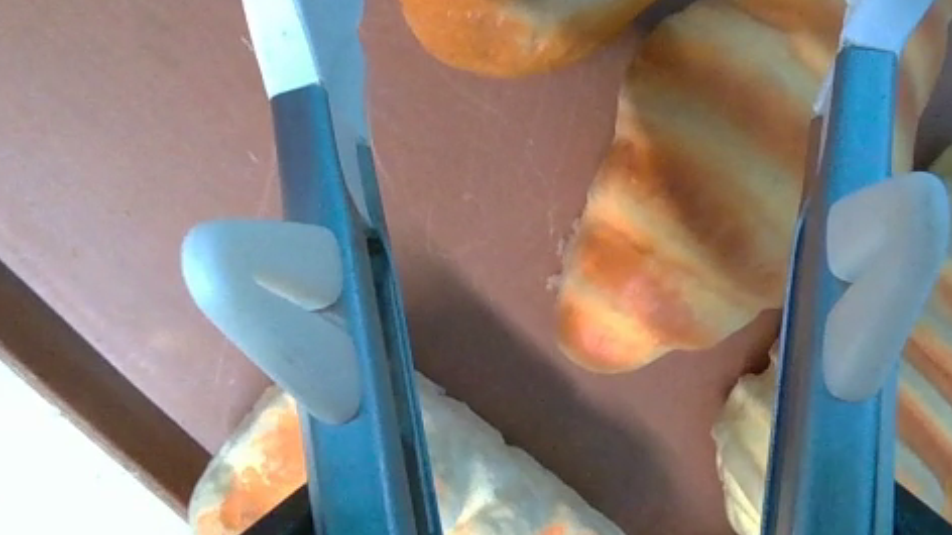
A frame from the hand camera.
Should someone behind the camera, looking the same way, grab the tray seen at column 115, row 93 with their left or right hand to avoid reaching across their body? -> left
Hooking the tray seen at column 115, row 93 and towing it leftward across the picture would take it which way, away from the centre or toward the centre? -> away from the centre
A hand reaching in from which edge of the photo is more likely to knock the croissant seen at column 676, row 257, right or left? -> right
